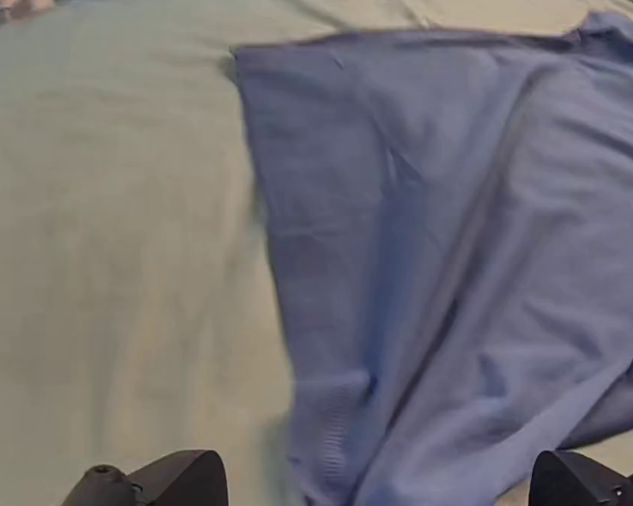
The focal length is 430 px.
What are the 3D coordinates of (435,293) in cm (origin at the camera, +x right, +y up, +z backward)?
(5.8, -2.0, -20.3)

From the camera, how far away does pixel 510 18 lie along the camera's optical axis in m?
0.54

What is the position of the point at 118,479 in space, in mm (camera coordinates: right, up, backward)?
(-46, -49, -82)

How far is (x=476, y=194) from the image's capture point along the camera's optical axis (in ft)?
0.82

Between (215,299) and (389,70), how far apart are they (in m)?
0.28

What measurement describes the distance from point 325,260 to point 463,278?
73 mm

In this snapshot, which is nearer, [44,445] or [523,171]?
[44,445]

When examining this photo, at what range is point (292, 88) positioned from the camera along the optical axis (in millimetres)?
365

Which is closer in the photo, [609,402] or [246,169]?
[609,402]

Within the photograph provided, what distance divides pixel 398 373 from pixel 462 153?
178mm

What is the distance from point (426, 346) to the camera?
7.25 inches

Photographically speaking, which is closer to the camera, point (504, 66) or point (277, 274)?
point (277, 274)

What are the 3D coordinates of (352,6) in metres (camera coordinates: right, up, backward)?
(0.040, 0.356, -0.557)

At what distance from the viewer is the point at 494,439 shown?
0.496 feet

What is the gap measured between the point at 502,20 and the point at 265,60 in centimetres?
37.5

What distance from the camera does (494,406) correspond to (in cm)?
15.9

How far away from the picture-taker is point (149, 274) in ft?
0.76

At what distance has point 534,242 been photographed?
0.22m

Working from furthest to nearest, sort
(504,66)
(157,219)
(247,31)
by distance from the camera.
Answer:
(247,31)
(504,66)
(157,219)

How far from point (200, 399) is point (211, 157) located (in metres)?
0.18

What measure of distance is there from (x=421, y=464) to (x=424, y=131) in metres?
0.24

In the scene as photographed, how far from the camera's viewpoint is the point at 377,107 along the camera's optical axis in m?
0.33

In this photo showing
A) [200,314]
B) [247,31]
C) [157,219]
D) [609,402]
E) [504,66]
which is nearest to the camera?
[609,402]
